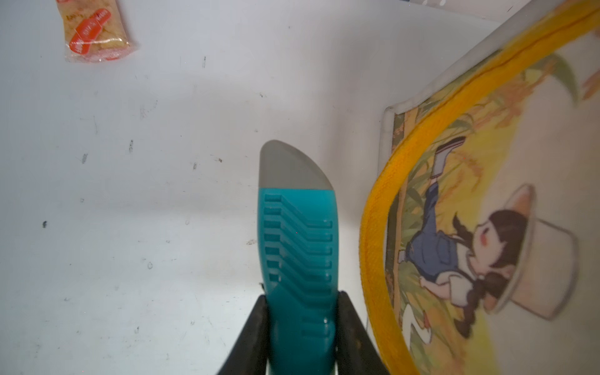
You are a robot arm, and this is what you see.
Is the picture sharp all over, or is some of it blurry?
Some of it is blurry, especially the printed item on the right.
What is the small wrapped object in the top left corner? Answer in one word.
Packet
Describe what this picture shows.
A teal and grey handheld tool is by the dark gripper fingers over a marked white surface, with a small wrapped packet at one corner and a yellow-edged item printed with a cartoon girl in a hat at the side.
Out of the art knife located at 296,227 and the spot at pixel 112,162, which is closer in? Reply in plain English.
Between the art knife located at 296,227 and the spot at pixel 112,162, the one closer to the camera is the art knife located at 296,227.
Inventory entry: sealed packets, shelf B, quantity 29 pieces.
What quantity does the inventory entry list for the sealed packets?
29 pieces
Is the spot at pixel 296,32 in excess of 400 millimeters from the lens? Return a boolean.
False
